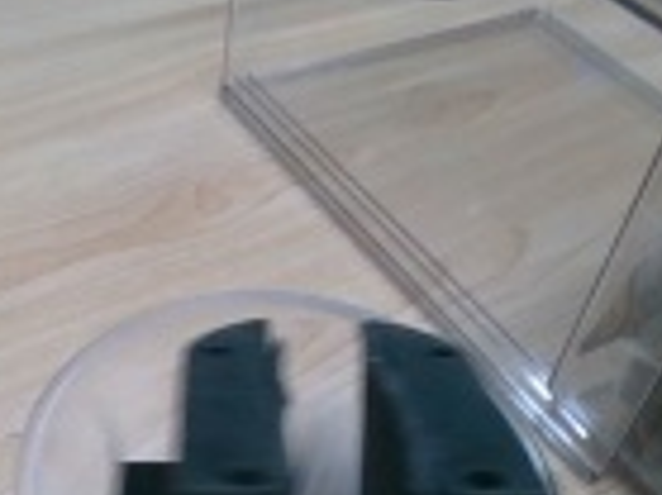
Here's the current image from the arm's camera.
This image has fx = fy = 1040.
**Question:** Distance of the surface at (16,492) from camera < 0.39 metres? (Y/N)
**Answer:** Y

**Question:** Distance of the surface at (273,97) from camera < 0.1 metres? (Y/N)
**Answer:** N

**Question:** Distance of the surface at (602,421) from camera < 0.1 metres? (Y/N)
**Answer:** N

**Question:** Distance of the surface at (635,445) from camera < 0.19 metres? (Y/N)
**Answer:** N

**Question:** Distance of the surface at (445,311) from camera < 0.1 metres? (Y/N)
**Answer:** N

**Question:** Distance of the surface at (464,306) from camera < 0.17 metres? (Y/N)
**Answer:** N

